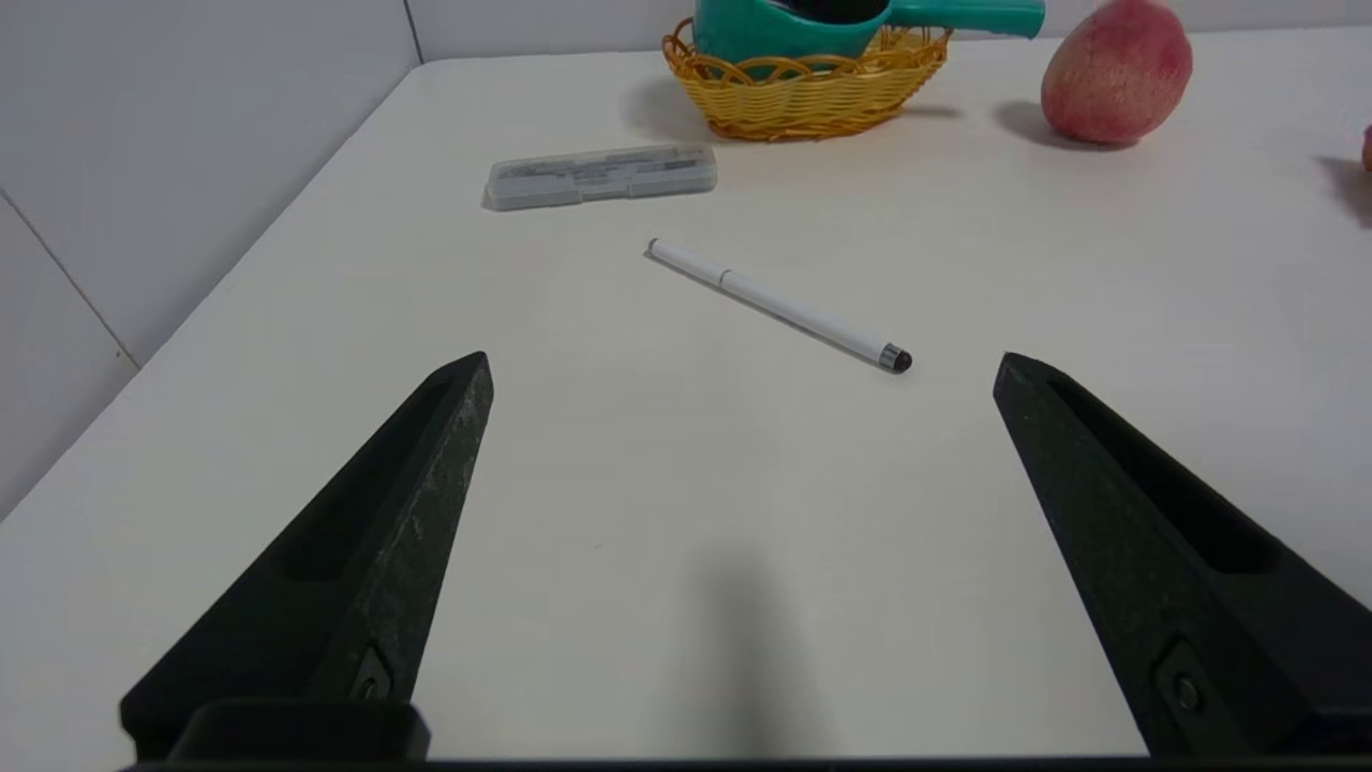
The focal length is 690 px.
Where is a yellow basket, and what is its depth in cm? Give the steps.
Pixel: (807, 103)
Endpoints: (676, 77), (920, 87)
Span in the image = sqrt((920 - 676)**2 + (87 - 77)**2) = 244 px
True span ~ 14.9 cm
Depth = focal length * true span / span in the image = 690 * 14.9 / 244 = 42.1 cm
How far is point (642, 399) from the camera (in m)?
0.27
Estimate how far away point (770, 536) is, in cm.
21.9
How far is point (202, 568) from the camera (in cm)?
22.0
